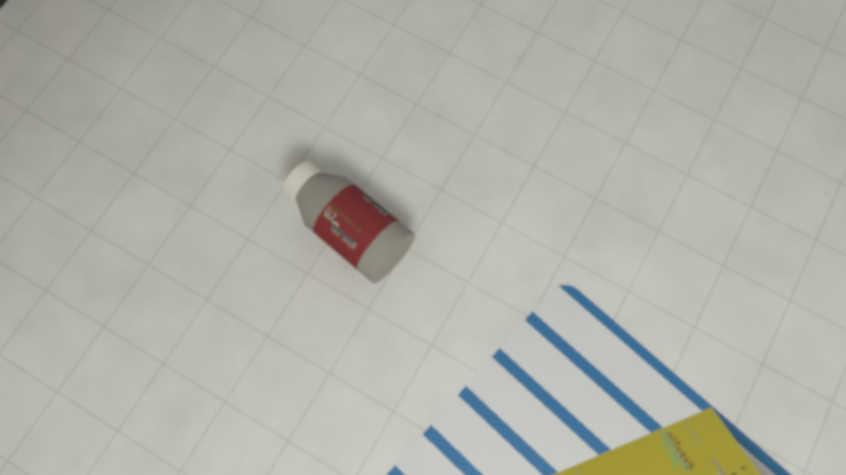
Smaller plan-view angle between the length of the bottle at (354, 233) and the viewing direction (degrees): 45
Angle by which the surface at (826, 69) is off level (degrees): 0
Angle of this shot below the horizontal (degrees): 74
